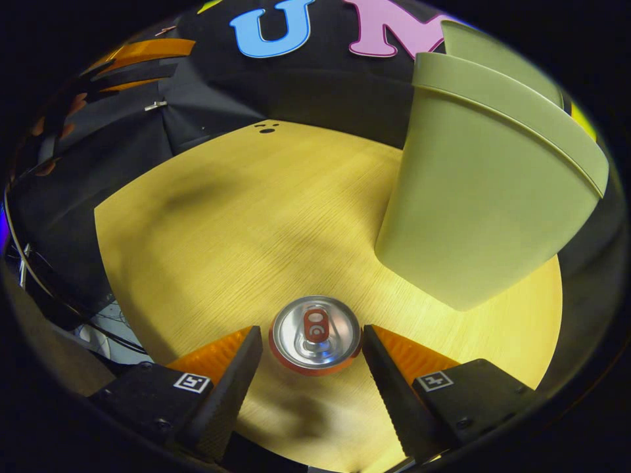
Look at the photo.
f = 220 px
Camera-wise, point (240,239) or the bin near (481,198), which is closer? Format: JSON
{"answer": "bin near (481,198)"}

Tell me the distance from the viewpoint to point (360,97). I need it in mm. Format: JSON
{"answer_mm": 435}

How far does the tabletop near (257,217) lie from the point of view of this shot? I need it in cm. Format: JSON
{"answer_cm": 33.0}

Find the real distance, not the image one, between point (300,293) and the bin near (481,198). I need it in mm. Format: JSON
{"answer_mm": 220}

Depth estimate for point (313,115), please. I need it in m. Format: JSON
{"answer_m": 0.593}

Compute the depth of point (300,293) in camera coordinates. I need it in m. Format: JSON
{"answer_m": 0.241}

